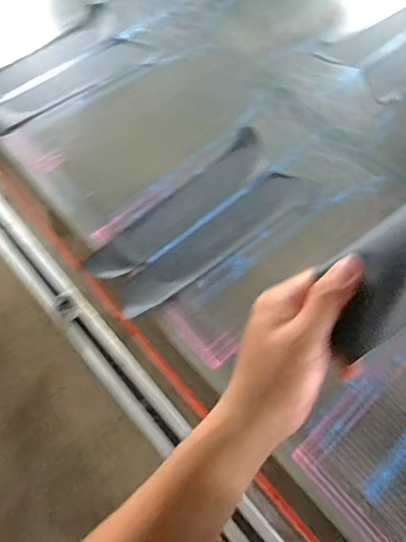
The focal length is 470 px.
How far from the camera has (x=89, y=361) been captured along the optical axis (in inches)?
28.64

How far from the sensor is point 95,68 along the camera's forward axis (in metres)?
1.034

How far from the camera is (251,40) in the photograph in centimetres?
105.1

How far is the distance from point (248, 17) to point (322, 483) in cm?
99.3

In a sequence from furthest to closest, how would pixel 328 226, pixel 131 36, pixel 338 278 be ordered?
pixel 131 36 → pixel 328 226 → pixel 338 278

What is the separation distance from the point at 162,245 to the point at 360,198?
38.4cm

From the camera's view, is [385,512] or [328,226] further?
[328,226]

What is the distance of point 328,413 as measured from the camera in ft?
2.402

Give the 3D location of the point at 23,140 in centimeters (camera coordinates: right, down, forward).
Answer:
(-34.8, -25.6, 91.4)

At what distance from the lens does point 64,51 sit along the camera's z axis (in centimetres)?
105.4

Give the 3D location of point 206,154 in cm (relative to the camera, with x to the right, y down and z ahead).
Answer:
(0.8, -22.5, 89.7)

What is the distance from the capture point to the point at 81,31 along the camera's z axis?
107.3cm

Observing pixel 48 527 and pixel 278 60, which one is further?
pixel 48 527

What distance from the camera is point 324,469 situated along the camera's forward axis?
0.703 meters

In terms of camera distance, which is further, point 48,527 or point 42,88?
point 48,527

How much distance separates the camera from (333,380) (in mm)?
754

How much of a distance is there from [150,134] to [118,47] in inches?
9.61

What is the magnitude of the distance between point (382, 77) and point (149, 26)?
1.792 feet

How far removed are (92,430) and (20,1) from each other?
46.51 inches

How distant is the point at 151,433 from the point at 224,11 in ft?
3.106

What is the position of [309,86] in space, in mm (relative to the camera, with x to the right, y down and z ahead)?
(229, -397, 988)

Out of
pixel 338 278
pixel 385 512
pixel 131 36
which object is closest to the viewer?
pixel 338 278

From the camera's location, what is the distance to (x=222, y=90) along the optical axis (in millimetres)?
989
